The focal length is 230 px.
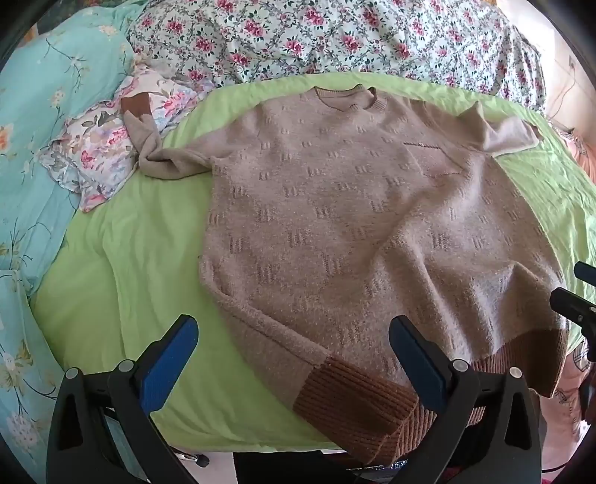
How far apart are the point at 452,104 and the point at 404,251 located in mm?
502

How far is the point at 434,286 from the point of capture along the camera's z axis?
0.18 m

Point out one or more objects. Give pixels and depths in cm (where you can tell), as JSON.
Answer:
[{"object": "brown ribbed hem", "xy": [358, 395], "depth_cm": 13.6}, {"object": "beige knit sweater", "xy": [354, 223], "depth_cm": 24.2}, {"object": "green sheet", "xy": [123, 261], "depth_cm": 25.7}, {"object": "flowered quilt", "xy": [335, 37]}, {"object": "turquoise floral cover", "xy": [30, 155]}, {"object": "floral pillow", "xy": [97, 149]}]

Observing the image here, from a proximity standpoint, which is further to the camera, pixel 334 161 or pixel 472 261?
pixel 334 161

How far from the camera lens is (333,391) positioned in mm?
144

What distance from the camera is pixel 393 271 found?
0.19 meters

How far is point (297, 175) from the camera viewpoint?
294 mm

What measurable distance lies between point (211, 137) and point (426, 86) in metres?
0.57

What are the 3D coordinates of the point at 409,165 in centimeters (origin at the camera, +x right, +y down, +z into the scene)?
(16.9, -12.4, 28.8)

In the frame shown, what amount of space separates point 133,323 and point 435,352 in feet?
0.91

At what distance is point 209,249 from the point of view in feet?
0.79

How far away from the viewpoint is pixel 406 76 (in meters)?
0.46

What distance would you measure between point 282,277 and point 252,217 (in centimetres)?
8.5

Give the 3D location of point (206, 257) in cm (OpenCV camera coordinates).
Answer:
(-9.3, 0.7, 23.5)

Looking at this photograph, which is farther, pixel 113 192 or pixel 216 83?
pixel 216 83

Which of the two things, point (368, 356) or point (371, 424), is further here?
point (368, 356)

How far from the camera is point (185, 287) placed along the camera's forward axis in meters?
0.23

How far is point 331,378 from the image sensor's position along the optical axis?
0.15 m
